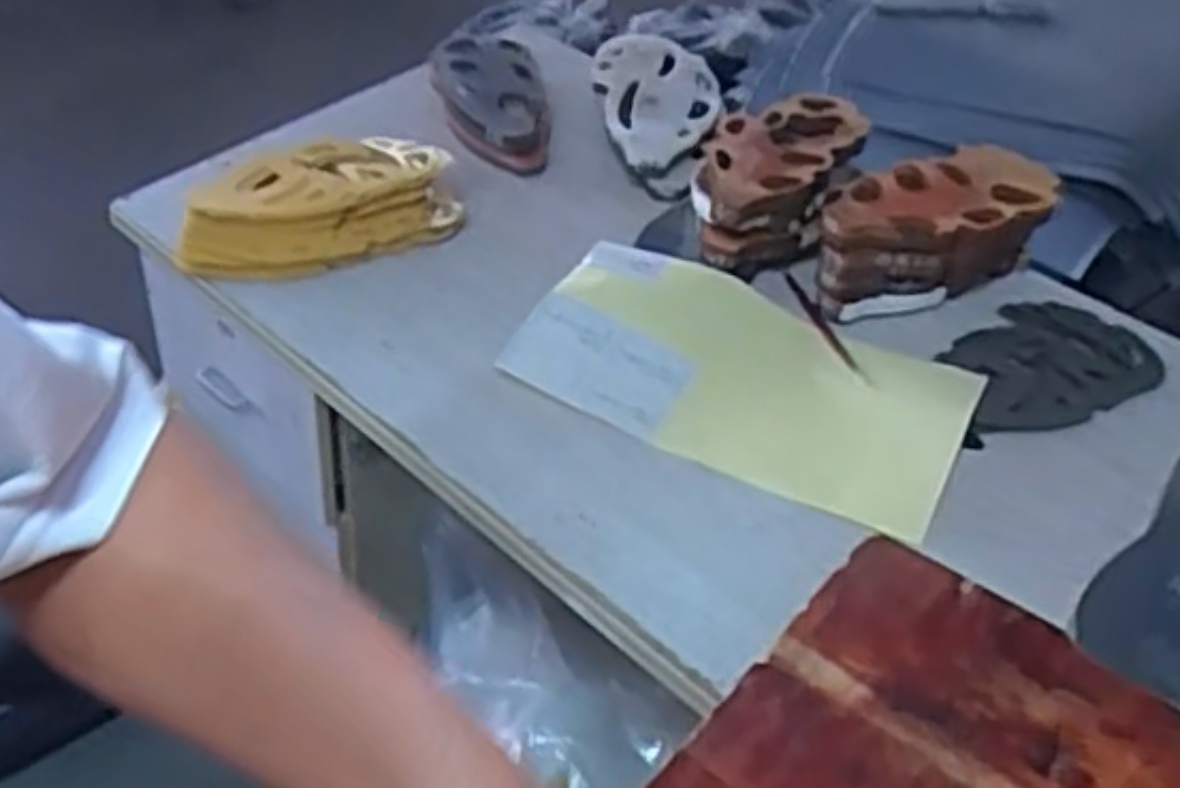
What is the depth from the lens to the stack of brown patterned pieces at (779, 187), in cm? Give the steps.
Opposite edges: (815, 95), (726, 272)
Physical size across the view ≈ 17.7 cm
Size in pixels = √((815 − 726)² + (272 − 95)²) = 198 px
Focal length ≈ 1220 px
Depth = focal length × physical size ÷ size in pixels = 1220 × 17.7 ÷ 198 = 109.1 cm
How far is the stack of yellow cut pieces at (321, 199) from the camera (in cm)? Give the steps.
Opposite edges: (177, 240), (447, 173)
Physical size across the view ≈ 25.6 cm
Size in pixels = √((447 − 177)² + (240 − 173)²) = 278 px
Depth = focal length × physical size ÷ size in pixels = 1220 × 25.6 ÷ 278 = 112.3 cm
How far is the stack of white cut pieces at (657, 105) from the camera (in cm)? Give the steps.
Opposite edges: (657, 35), (658, 197)
Physical size across the view ≈ 16.3 cm
Size in pixels = √((658 − 657)² + (197 − 35)²) = 162 px
Depth = focal length × physical size ÷ size in pixels = 1220 × 16.3 ÷ 162 = 122.8 cm
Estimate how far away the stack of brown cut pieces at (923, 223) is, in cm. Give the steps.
Opposite edges: (818, 254), (1059, 201)
Physical size across the view ≈ 21.0 cm
Size in pixels = √((1059 − 818)² + (254 − 201)²) = 247 px
Depth = focal length × physical size ÷ size in pixels = 1220 × 21.0 ÷ 247 = 103.7 cm
